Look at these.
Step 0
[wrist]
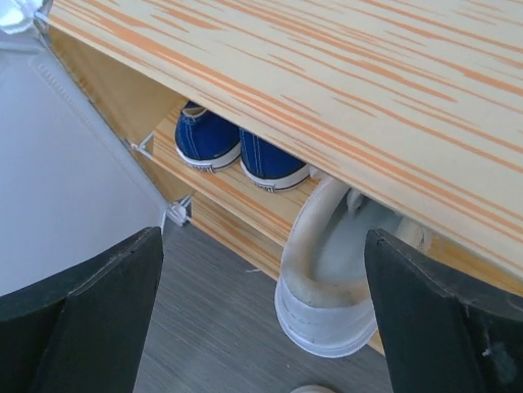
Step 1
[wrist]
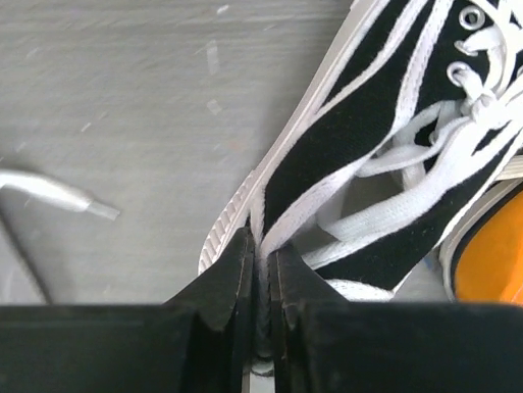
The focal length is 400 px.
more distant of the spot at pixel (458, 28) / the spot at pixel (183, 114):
The spot at pixel (183, 114).
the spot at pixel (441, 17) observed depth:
14.2 cm.
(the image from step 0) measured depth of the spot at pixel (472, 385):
7.2 cm.
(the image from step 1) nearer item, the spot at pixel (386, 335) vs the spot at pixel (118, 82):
The spot at pixel (386, 335).
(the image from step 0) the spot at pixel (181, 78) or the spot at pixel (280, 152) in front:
The spot at pixel (181, 78).
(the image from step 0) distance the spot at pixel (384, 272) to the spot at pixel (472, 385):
5.3 cm.
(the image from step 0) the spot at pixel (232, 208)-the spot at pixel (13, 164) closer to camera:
The spot at pixel (13, 164).
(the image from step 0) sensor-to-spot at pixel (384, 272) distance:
12.3 cm.
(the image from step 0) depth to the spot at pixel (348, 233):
24.7 cm.
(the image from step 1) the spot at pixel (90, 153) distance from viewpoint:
23.9 cm.
